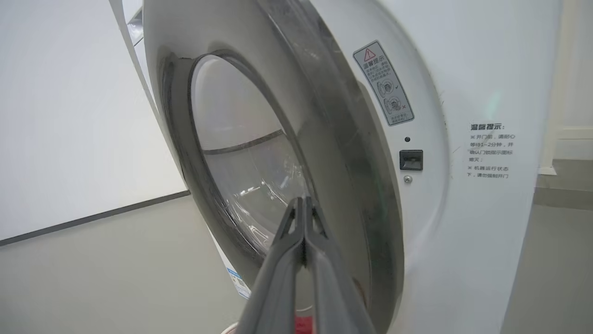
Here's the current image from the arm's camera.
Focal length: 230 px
1. I need the actual distance from the spot at pixel [188, 318] to the spot at pixel [149, 311], not the on-screen one.
That's roughly 0.134 m.
2. Estimate depth: the spot at pixel [188, 318].
Roughly 0.686 m.
3. How far is the spot at pixel [149, 311] from me, looking through this camera?
Estimated at 0.704 m.
